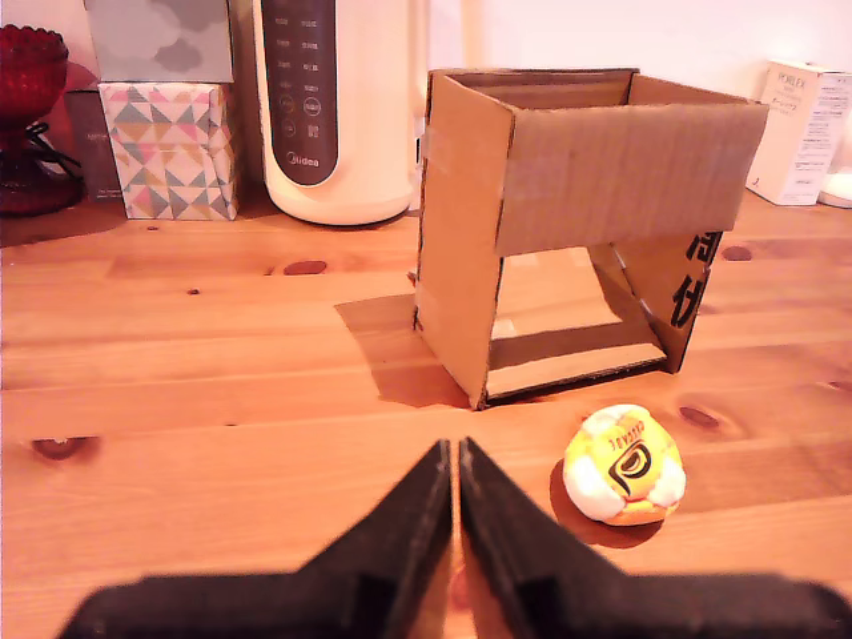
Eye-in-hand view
[request] Should a rope on the cardboard dice tower be pulled leftwards to centre it in the frame?
A: no B: yes
[reply] B
[request] If someone blew on the cardboard dice tower from the side facing the middle of the photo, which way would it drift in the image, right or left?
A: right B: left
[reply] A
